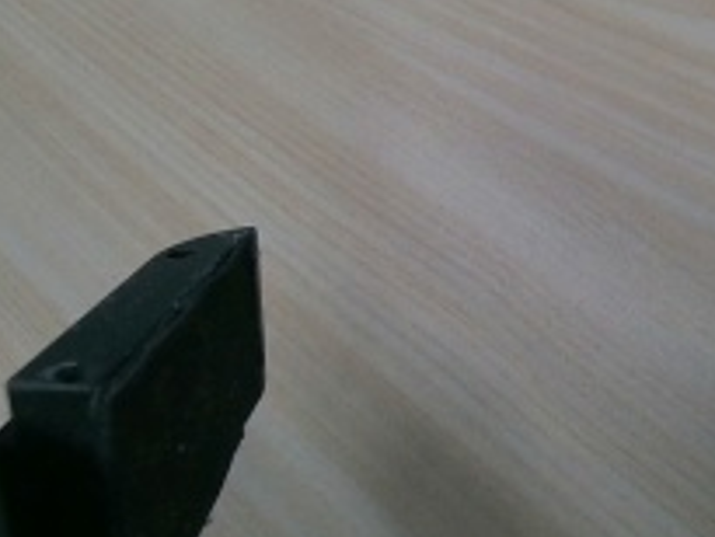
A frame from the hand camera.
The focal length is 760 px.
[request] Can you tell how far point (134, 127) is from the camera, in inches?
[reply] That's 6.5in.
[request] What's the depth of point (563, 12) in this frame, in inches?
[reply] I'd say 6.1in.
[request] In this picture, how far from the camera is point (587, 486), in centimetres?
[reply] The camera is 11.2cm from point (587, 486).
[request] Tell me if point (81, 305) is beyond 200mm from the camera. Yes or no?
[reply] no
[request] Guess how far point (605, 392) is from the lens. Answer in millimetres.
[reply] 118mm, roughly.
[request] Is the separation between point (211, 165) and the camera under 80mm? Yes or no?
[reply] no
